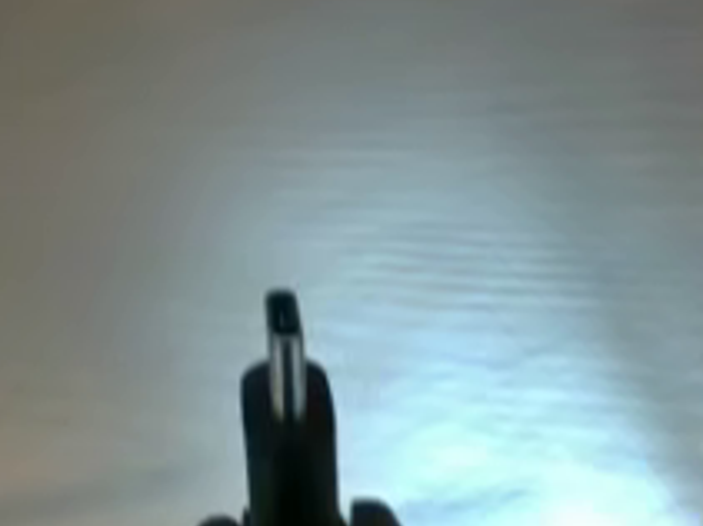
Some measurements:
Looking at this photo, what's the depth of the point at (368, 487)?
A: 27.1 cm
B: 58.6 cm
Answer: A
Depth to the point at (324, 188), please.
A: 78.7 cm
B: 43.8 cm
C: 24.4 cm
Answer: C
how far away is the point at (668, 304) from the camera in this shot
A: 66.4 cm
B: 39.8 cm
C: 23.8 cm
Answer: C
Range to the point at (11, 61)?
A: 24.6 cm
B: 17.5 cm
C: 12.5 cm
D: 8.9 cm
Answer: A
need distance the point at (554, 21) to the point at (94, 154)
A: 18.6 cm
B: 10.9 cm
Answer: B
I need the actual distance from the point at (11, 61) to the point at (114, 194), not the on-screen one.
A: 6.8 cm
B: 4.0 cm
C: 2.3 cm
Answer: B
Quick sanity check: the point at (94, 154) more than 55 cm out from the camera?
A: No
B: Yes
Answer: A
which of the point at (554, 21) and the point at (114, 194) does the camera see from farther away
A: the point at (554, 21)
B: the point at (114, 194)
Answer: B
